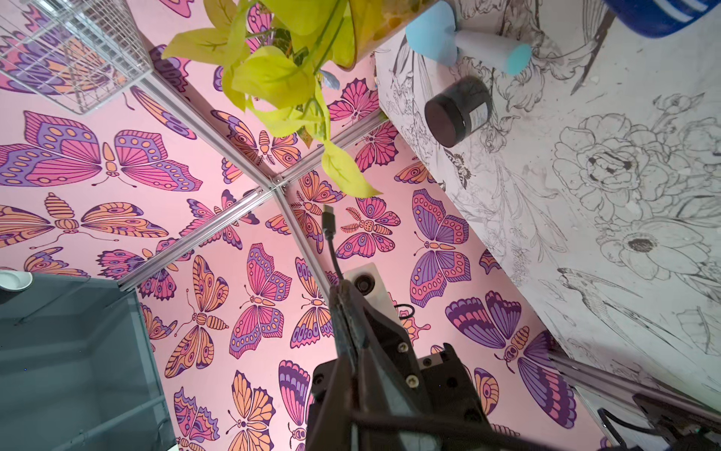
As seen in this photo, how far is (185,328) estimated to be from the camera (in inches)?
29.81

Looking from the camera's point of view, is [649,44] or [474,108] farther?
[474,108]

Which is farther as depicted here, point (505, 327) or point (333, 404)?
point (505, 327)

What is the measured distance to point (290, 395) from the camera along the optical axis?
2.197 ft

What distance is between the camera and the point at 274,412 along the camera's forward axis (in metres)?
0.67

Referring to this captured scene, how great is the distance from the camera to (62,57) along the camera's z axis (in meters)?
0.35

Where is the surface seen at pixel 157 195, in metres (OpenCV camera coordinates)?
(-0.478, -0.056, 0.616)

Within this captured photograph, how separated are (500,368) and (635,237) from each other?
0.48 meters

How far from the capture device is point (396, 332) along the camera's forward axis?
12.8 cm

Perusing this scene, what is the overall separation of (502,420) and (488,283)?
0.29m

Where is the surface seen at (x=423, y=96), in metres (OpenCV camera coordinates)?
(0.131, -0.220, 0.483)

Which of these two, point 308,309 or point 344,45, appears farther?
point 308,309

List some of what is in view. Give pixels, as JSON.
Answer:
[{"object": "small plug", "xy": [328, 217]}, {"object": "thin black lead", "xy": [333, 253]}]

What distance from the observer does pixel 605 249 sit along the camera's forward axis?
0.971ft

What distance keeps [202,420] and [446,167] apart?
0.88 meters

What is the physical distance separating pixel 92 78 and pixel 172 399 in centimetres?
76.1

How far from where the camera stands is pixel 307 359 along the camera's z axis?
684 mm

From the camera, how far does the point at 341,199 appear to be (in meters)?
0.78
